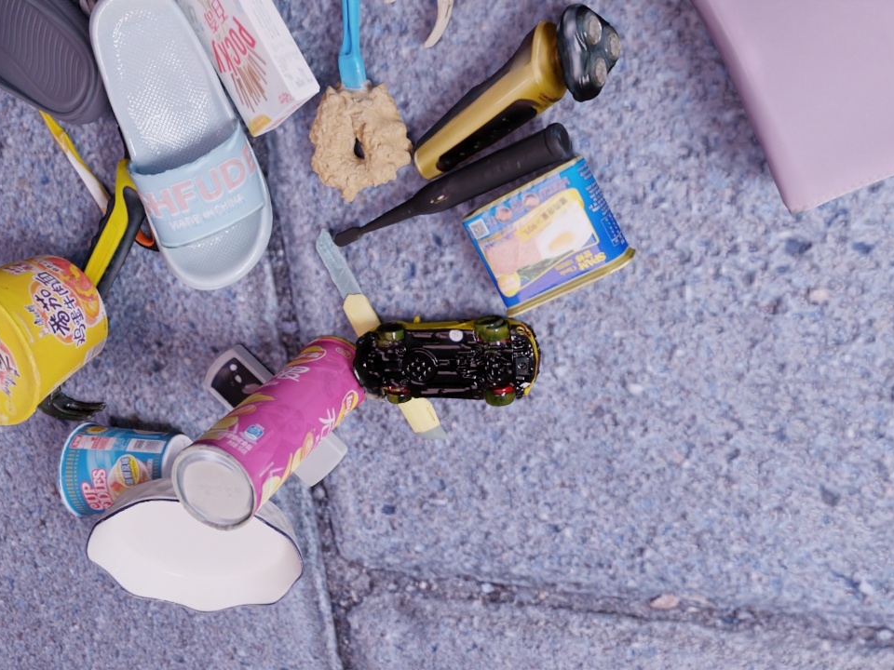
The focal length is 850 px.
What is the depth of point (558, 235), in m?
0.599
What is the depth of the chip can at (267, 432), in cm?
68.2
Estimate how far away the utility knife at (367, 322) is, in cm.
73.3
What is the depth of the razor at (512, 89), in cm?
60.5
